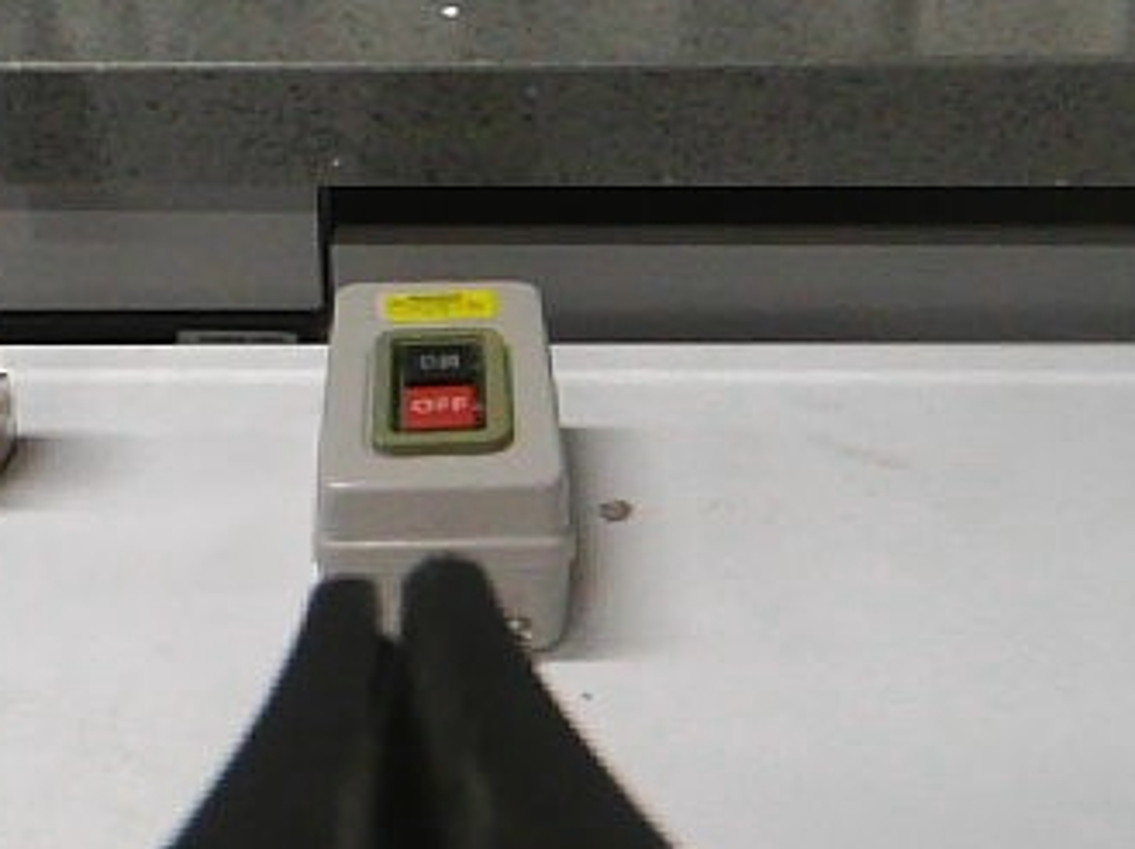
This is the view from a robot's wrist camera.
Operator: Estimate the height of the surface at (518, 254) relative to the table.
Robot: About 27 millimetres.
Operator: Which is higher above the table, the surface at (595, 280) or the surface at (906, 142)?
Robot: The surface at (906, 142).
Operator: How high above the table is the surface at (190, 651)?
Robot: About 0 millimetres.
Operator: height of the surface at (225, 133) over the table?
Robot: About 74 millimetres.
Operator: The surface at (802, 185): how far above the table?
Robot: About 55 millimetres.
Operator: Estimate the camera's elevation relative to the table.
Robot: About 259 millimetres.
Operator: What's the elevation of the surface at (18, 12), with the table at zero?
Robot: About 95 millimetres.
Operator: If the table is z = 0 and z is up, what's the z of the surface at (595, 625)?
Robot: About 0 millimetres.
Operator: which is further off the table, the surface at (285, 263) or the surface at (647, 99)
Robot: The surface at (647, 99).
